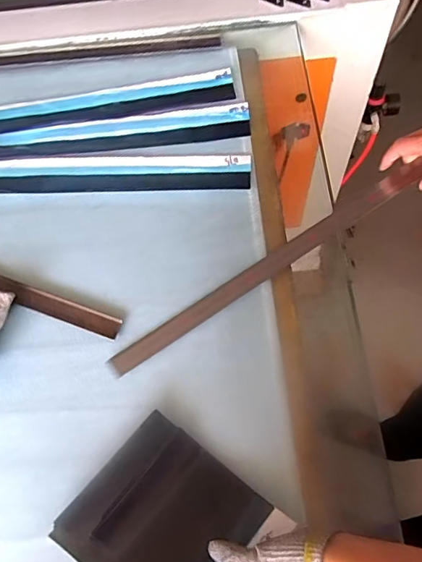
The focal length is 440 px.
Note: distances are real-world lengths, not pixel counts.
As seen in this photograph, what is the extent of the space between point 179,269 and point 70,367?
18.1cm

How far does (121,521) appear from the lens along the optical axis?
413 millimetres

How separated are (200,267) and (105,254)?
12.5 centimetres

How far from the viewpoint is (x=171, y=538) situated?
401 millimetres

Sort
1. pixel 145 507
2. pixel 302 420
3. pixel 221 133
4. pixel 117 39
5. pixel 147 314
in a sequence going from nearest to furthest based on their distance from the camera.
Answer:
pixel 145 507 < pixel 302 420 < pixel 147 314 < pixel 221 133 < pixel 117 39

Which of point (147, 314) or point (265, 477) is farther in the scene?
point (147, 314)

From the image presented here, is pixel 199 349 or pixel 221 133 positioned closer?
pixel 199 349

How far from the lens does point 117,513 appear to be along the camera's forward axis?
0.415m

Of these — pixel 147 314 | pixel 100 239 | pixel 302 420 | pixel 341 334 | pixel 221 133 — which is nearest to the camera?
pixel 302 420

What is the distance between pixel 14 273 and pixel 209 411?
30.6cm

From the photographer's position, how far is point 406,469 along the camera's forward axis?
0.963 metres

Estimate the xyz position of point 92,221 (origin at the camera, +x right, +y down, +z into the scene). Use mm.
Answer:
(-158, -67, 616)

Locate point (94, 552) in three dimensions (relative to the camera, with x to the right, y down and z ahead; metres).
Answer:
(-0.120, 0.281, 0.409)

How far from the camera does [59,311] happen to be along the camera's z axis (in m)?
0.542

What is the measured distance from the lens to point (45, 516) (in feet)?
1.452

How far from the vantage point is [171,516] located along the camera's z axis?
0.414 metres

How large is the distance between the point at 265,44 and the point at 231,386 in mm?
578

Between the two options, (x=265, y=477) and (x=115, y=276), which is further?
(x=115, y=276)

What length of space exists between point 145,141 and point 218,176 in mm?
116

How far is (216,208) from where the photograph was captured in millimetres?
611

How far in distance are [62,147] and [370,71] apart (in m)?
0.559

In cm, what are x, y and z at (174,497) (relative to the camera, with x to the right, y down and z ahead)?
(-3.8, 22.8, 42.4)

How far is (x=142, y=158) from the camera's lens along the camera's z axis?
0.653 metres
